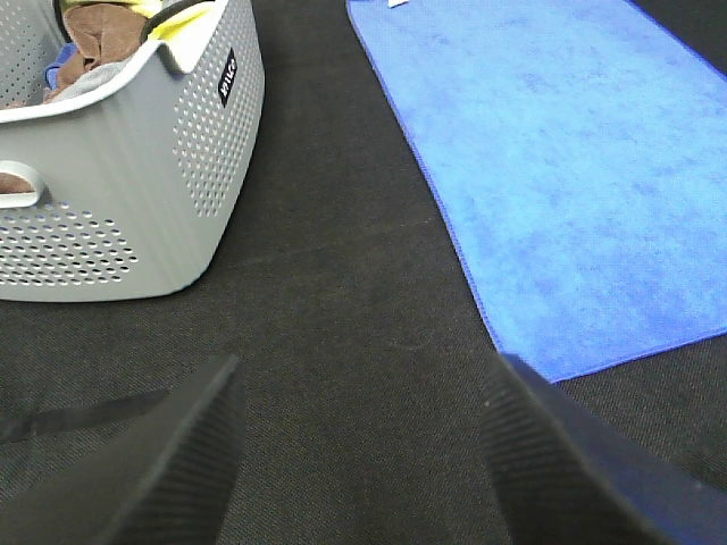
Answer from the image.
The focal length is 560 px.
What is the range offset of point (x=110, y=18) behind point (x=219, y=153)?
12.0 centimeters
What is the range offset of point (x=389, y=172) behind point (x=101, y=291)?
9.2 centimeters
What is the range offset of point (x=273, y=109) behind point (x=646, y=232)?
13.6 centimeters
Depth reading at point (x=227, y=377)?
10.6 centimeters
Distance of point (x=110, y=18) relative to point (x=101, y=291)?
30.6 centimeters
